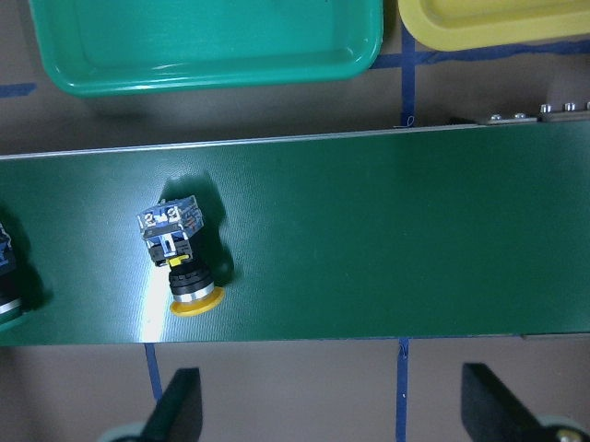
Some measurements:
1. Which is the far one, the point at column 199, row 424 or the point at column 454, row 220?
point at column 454, row 220
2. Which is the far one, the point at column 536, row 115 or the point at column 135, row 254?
point at column 135, row 254
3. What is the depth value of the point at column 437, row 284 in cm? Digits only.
30.2
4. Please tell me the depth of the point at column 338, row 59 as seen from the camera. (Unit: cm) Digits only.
31.0
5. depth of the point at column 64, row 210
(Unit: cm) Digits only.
30.6
